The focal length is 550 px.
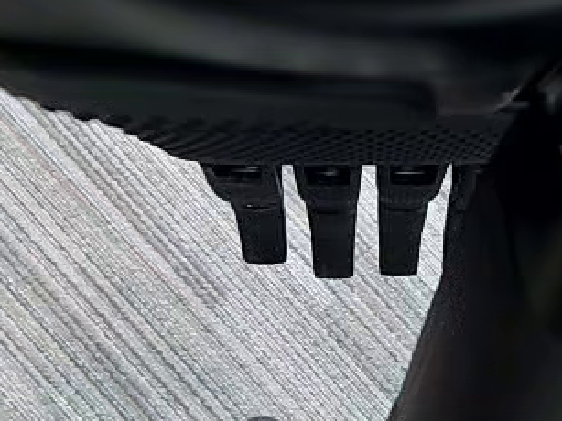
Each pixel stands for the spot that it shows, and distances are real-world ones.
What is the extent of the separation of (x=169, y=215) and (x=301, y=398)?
0.751 ft

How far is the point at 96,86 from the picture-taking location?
0.06 m

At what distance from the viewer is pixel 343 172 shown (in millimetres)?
147

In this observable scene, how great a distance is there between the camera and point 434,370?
5.8 centimetres

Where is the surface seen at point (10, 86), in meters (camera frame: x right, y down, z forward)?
(-0.029, -0.013, 0.068)

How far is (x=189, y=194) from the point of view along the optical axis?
596 millimetres

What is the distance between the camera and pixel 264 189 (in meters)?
0.15

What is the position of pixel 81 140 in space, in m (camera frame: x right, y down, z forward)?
(-0.197, -0.068, 0.617)

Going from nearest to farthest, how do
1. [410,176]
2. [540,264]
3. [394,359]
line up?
[540,264]
[410,176]
[394,359]

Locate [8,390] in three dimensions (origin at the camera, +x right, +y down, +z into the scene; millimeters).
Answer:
(-260, 177, 575)

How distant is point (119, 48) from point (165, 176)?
554 mm

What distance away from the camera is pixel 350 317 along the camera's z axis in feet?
1.83

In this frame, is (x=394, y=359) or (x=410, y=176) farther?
(x=394, y=359)

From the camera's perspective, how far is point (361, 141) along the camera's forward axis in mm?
82

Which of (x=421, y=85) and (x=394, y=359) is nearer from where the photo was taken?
(x=421, y=85)

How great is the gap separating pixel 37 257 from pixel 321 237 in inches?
19.14

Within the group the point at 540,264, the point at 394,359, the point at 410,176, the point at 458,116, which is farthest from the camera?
the point at 394,359

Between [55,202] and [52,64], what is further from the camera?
[55,202]

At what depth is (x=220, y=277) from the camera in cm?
57.6

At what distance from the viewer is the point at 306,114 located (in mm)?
69

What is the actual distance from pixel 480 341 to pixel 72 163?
609mm

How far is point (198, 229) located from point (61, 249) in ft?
0.44

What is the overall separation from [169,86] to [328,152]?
1.31 inches
